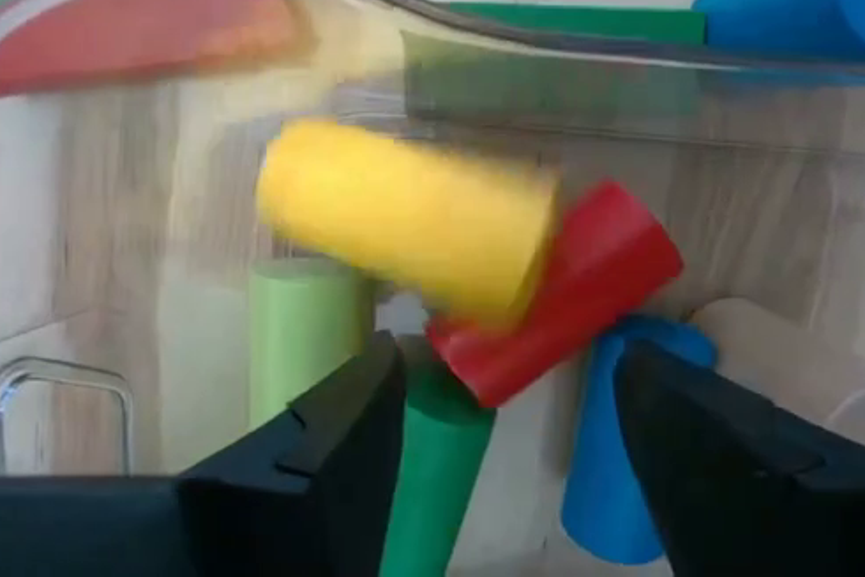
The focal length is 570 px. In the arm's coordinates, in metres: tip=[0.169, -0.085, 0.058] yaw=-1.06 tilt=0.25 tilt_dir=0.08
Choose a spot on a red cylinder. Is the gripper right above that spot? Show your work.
Red cylinder: pixel (565, 290)
Where the gripper would land: (493, 341)
Error right in the picture ≈ 0.016 m
Error up in the picture ≈ 0.012 m
Picture right, in the arm's axes = (cos(yaw), sin(yaw)) = (cos(-1.06), sin(-1.06)) = (0.489, -0.872)
Picture up, in the arm's axes = (-sin(yaw), cos(yaw)) = (0.872, 0.489)
Move = error right × picture right + error up × picture up = 0.016 × (0.489, -0.872) + 0.012 × (0.872, 0.489) = (0.018, -0.008) m
Goal = tip + move = (0.169, -0.085) + (0.018, -0.008) = (0.187, -0.093) m
Length of the move = √(0.018² + (-0.008)²) = 0.01970 m
Lined up (within 0.02 m)? 0.01970 < 0.02, so yes
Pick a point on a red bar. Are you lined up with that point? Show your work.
Red bar: pixel (133, 27)
Where the gripper would land: (493, 341)
Error right in the picture ≈ -0.079 m
Error up in the picture ≈ 0.070 m
Picture right, in the arm's axes = (cos(yaw), sin(yaw)) = (cos(-1.06), sin(-1.06)) = (0.489, -0.872)
Picture up, in the arm's axes = (-sin(yaw), cos(yaw)) = (0.872, 0.489)
Move = error right × picture right + error up × picture up = -0.079 × (0.489, -0.872) + 0.070 × (0.872, 0.489) = (0.022, 0.103) m
Goal = tip + move = (0.169, -0.085) + (0.022, 0.103) = (0.191, 0.018) m
Length of the move = √(0.022² + 0.103²) = 0.105 m
Lined up (within 0.02 m)? 0.105 ≥ 0.02, so no
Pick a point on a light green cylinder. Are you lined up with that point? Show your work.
Light green cylinder: pixel (306, 330)
Where the gripper would land: (493, 341)
Error right in the picture ≈ -0.042 m
Error up in the picture ≈ 0.003 m
Picture right, in the arm's axes = (cos(yaw), sin(yaw)) = (cos(-1.06), sin(-1.06)) = (0.489, -0.872)
Picture up, in the arm's axes = (-sin(yaw), cos(yaw)) = (0.872, 0.489)
Move = error right × picture right + error up × picture up = -0.042 × (0.489, -0.872) + 0.003 × (0.872, 0.489) = (-0.018, 0.038) m
Goal = tip + move = (0.169, -0.085) + (-0.018, 0.038) = (0.151, -0.047) m
Length of the move = √((-0.018)² + 0.038²) = 0.042 m
Lined up (within 0.02 m)? 0.042 ≥ 0.02, so no
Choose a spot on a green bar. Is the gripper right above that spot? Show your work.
Green bar: pixel (592, 22)
Where the gripper would land: (493, 341)
Error right in the picture ≈ 0.028 m
Error up in the picture ≈ 0.074 m
Picture right, in the arm's axes = (cos(yaw), sin(yaw)) = (cos(-1.06), sin(-1.06)) = (0.489, -0.872)
Picture up, in the arm's axes = (-sin(yaw), cos(yaw)) = (0.872, 0.489)
Move = error right × picture right + error up × picture up = 0.028 × (0.489, -0.872) + 0.074 × (0.872, 0.489) = (0.078, 0.012) m
Goal = tip + move = (0.169, -0.085) + (0.078, 0.012) = (0.247, -0.073) m
Length of the move = √(0.078² + 0.012²) = 0.079 m
Lined up (within 0.02 m)? 0.079 ≥ 0.02, so no
